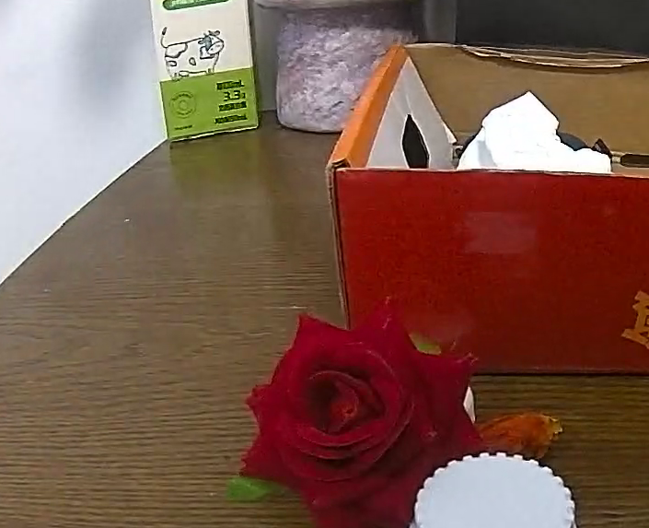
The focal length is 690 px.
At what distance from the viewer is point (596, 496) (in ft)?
0.53

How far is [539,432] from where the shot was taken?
17.4cm

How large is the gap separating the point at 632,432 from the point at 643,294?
0.136 ft

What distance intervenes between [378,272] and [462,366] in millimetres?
44

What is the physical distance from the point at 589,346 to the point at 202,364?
0.13 metres

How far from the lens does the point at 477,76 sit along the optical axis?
383 mm

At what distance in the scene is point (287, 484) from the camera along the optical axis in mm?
170

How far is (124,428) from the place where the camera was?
0.711 feet

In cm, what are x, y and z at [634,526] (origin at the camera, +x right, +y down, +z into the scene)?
(7.7, 6.5, 15.1)

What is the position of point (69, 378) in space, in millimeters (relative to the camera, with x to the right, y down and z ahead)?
(-99, 39, 249)

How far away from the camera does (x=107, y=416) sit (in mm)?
225

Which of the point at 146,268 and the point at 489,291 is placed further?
the point at 146,268

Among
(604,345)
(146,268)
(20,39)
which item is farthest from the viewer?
(20,39)

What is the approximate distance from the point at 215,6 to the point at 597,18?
0.867 ft

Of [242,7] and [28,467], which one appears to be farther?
[242,7]

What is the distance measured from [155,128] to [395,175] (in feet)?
1.64

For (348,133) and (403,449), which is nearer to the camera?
(403,449)

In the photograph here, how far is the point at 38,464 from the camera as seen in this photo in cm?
20.6

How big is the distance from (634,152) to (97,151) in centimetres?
49.9

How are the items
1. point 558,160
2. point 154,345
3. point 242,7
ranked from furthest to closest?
1. point 242,7
2. point 154,345
3. point 558,160

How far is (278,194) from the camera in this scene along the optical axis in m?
0.39

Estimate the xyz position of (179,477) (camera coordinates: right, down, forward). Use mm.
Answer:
(-44, 60, 192)

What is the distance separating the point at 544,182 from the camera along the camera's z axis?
17.6cm
